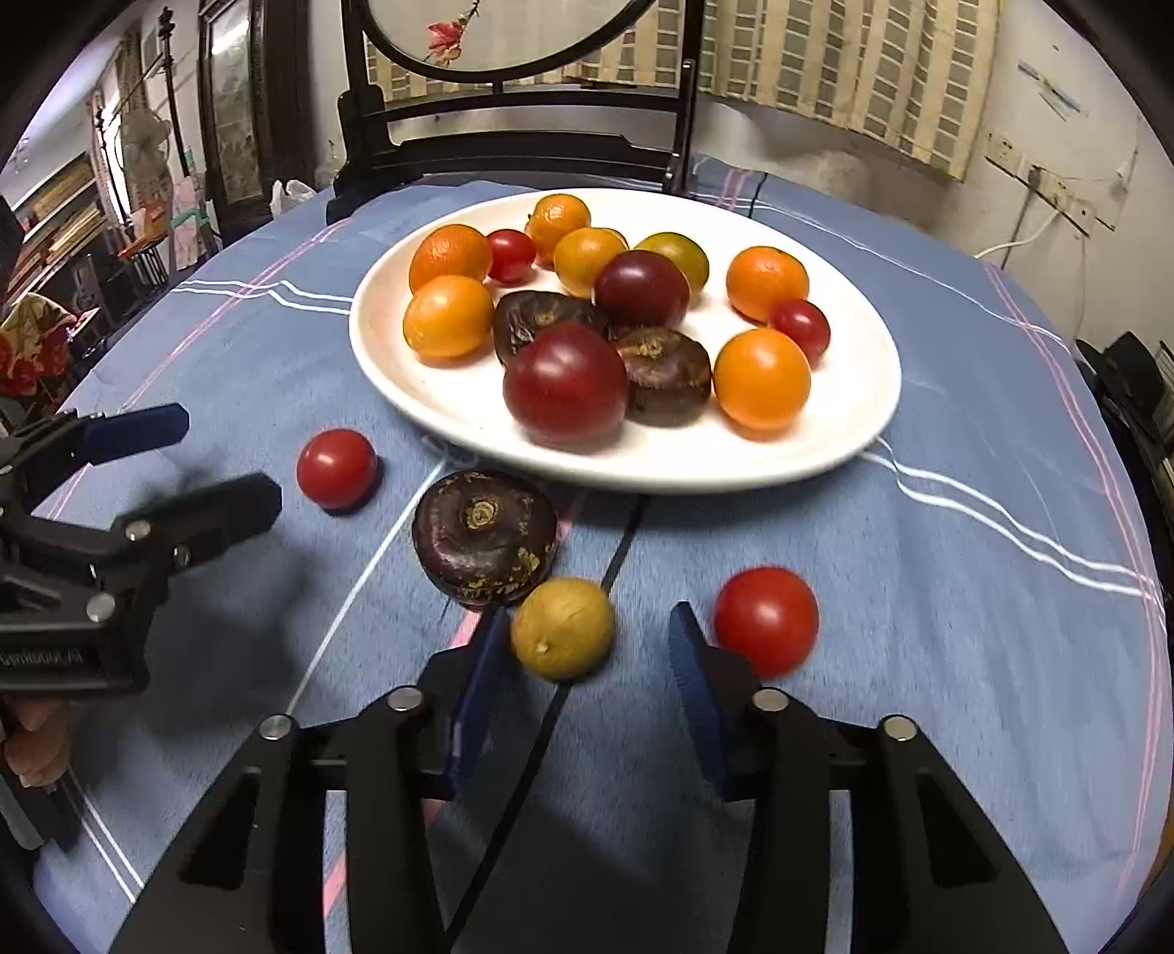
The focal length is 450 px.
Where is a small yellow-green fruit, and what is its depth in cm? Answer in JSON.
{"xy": [563, 627], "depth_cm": 10.6}
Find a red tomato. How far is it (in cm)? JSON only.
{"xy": [336, 467], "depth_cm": 13.4}
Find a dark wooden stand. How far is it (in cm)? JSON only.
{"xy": [507, 147], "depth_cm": 32.2}
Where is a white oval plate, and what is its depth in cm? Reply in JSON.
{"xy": [851, 434], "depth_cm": 13.1}
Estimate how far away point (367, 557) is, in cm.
13.7
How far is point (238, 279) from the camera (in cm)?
27.6
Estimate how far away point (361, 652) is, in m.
0.118
